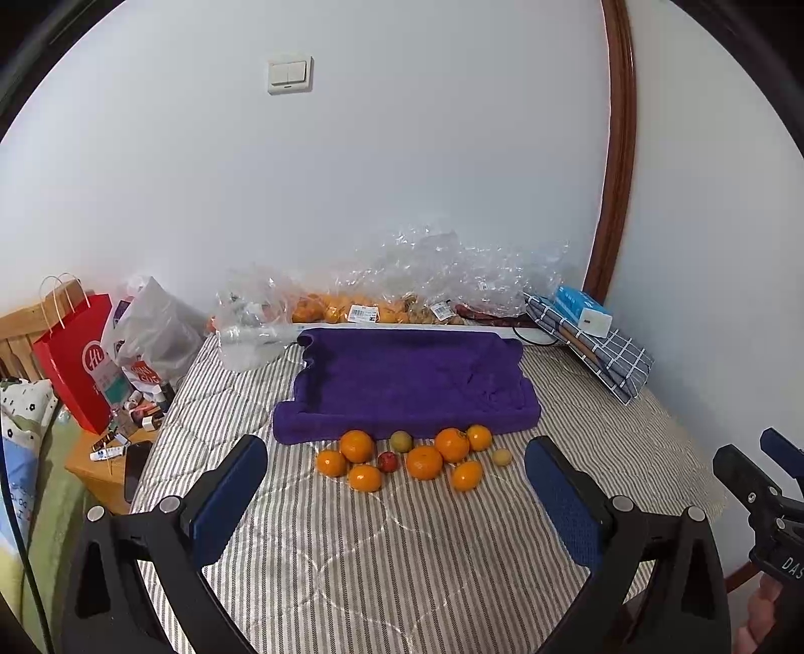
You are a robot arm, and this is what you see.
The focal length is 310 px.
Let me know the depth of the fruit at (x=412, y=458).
33.5 cm
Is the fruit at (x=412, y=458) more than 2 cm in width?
yes
